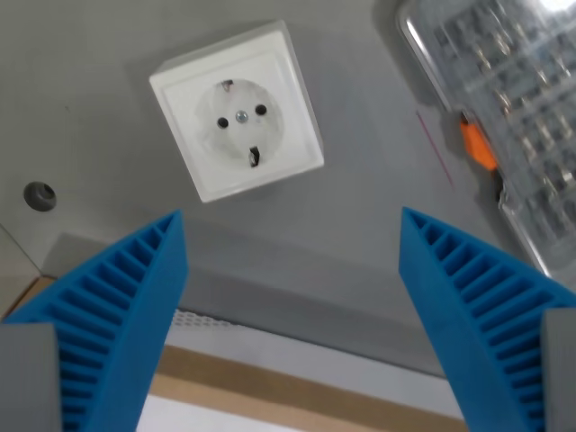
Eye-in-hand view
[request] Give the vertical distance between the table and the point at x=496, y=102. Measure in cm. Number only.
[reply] 1.8
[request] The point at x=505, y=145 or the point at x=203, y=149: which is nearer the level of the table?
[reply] point at x=505, y=145
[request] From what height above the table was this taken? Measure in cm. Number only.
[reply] 28.6
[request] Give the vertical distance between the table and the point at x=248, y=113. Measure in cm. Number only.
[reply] 3.1
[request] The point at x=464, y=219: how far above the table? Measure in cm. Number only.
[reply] 0.0
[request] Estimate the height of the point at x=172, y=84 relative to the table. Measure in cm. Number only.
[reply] 4.6
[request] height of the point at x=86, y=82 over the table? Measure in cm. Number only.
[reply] 0.0
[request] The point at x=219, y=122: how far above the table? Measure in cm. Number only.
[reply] 3.2
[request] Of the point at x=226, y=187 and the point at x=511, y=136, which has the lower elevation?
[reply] point at x=511, y=136
